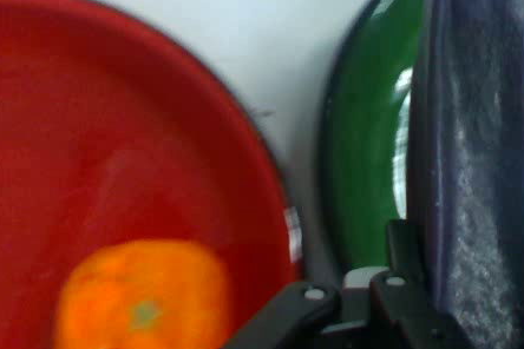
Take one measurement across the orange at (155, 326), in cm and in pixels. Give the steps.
Real size ~ 5.6 cm
Opposite edges: (56, 326), (231, 326)
Size in the image = 231 - 56 = 175 px
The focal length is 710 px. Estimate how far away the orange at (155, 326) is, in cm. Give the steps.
Depth = focal length * real size / size in the image = 710 * 5.6 / 175 = 22.7 cm
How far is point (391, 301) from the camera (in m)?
0.126
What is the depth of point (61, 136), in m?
0.287
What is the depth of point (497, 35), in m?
0.171
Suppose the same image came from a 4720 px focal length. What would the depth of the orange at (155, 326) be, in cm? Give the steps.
Depth = focal length * real size / size in the image = 4720 * 5.6 / 175 = 151.0 cm
